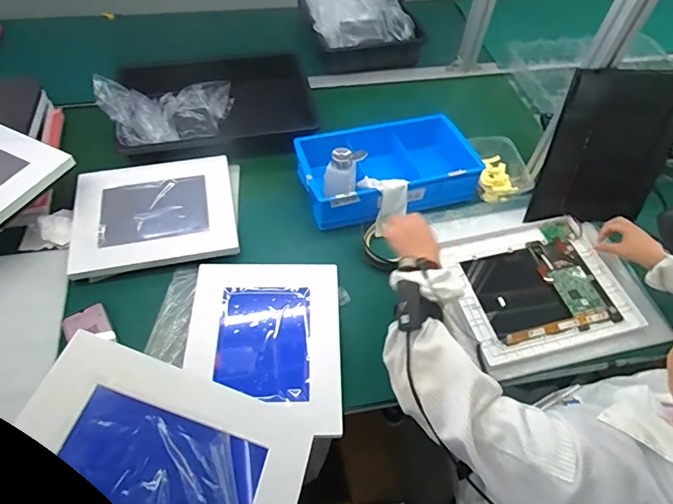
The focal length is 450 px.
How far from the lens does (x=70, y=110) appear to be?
3.609ft

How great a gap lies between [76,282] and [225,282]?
10.49 inches

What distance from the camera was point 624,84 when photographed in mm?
749

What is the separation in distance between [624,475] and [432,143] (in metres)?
0.743

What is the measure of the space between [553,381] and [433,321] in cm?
26.9

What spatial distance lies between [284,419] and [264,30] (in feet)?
4.310

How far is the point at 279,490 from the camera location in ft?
1.637

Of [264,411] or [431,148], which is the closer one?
[264,411]

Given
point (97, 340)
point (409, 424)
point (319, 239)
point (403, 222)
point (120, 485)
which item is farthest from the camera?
point (409, 424)

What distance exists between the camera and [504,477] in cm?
53.7

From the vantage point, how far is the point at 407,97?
4.008 feet

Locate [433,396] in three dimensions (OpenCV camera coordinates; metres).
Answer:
(0.127, 0.190, 0.585)

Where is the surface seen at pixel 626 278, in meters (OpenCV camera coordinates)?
(0.537, 0.050, 0.837)

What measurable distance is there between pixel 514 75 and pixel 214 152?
812 mm

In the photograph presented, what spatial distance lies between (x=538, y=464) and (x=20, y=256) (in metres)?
0.917

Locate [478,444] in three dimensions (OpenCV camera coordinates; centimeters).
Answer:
(17.2, 23.5, 54.3)

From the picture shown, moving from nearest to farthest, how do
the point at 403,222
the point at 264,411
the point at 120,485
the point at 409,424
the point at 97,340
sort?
1. the point at 120,485
2. the point at 97,340
3. the point at 264,411
4. the point at 403,222
5. the point at 409,424

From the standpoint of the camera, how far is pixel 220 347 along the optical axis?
0.732 meters

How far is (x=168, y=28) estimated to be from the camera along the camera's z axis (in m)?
1.474

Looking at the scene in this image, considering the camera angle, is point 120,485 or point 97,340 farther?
point 97,340

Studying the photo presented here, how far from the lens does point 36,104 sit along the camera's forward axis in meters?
0.976

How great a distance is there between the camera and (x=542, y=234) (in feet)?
2.940

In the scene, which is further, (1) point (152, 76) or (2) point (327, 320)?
(1) point (152, 76)
